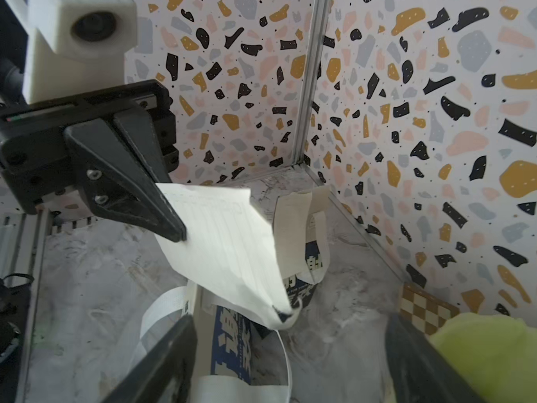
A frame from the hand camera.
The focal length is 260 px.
The gap between the jaw tips and the lined white receipt scrap at pixel column 226, row 256 is about 1.9 inches.
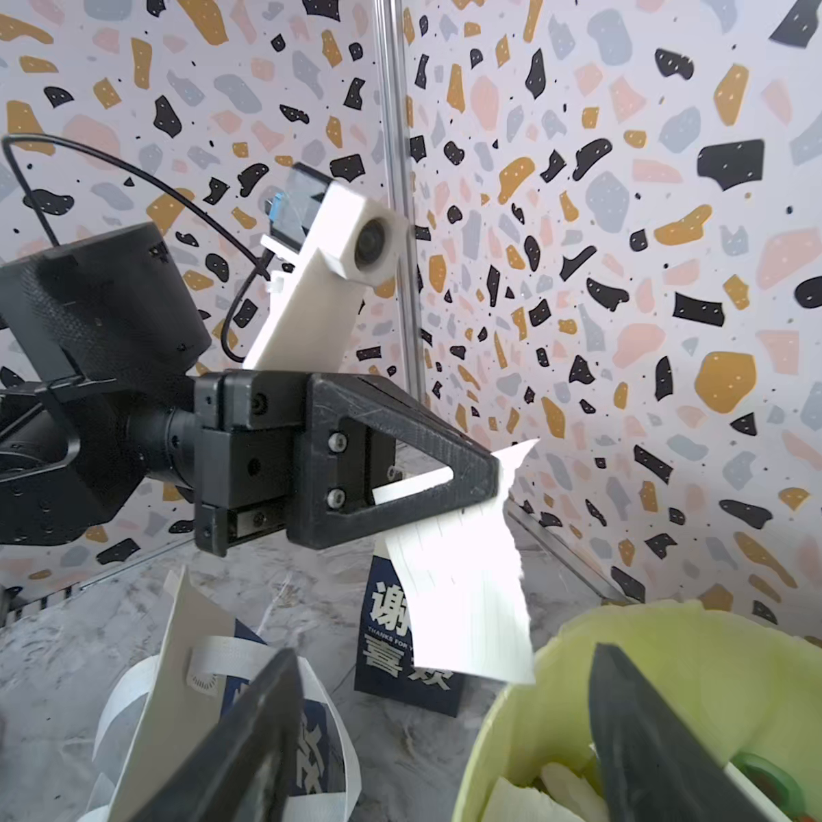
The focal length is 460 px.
The gap between the jaw tips and the lined white receipt scrap is about 3.0 inches.
